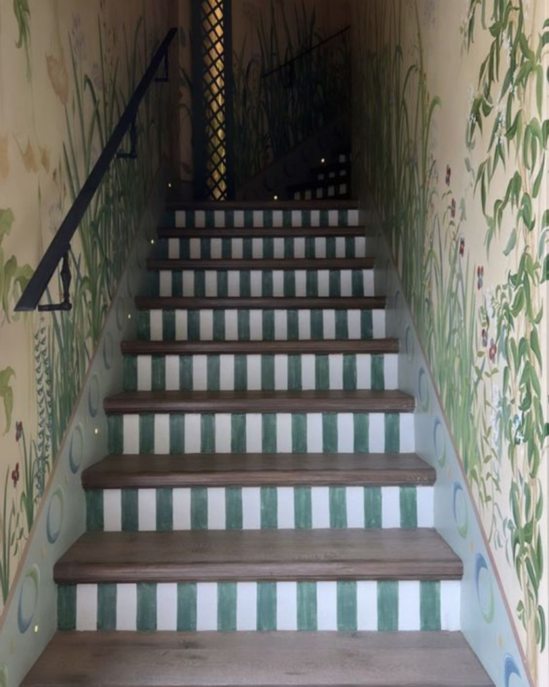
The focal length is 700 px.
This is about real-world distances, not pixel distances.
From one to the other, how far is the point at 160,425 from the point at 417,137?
142 cm

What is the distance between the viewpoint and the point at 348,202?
4324mm

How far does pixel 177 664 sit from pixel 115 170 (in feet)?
6.64

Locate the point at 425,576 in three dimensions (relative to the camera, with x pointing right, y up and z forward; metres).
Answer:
(0.43, -0.66, 1.98)

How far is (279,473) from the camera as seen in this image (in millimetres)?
2309

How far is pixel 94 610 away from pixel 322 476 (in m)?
0.81

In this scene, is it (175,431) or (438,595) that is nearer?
(438,595)

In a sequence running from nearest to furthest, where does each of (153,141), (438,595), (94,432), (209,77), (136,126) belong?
(438,595) < (94,432) < (136,126) < (153,141) < (209,77)

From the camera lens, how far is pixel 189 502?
2.30 m

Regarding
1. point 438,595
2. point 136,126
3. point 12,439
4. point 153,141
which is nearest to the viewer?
point 12,439

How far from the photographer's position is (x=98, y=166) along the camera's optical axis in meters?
2.18

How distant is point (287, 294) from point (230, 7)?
9.55 ft

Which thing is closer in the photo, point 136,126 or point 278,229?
point 136,126

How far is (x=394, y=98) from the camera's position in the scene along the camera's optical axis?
9.91 feet

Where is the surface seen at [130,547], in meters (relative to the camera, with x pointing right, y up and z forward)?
(-0.44, -0.62, 2.14)

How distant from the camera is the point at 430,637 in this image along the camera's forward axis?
1953 mm

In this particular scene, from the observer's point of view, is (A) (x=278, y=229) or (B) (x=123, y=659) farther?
(A) (x=278, y=229)

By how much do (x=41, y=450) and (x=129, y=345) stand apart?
1122 mm

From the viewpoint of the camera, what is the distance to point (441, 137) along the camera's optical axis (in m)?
2.15

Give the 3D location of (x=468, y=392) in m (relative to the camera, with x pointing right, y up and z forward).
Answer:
(0.52, -0.13, 1.89)

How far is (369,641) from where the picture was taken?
193 centimetres

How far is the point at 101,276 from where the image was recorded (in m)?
2.67

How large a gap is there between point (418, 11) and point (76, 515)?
6.76 ft
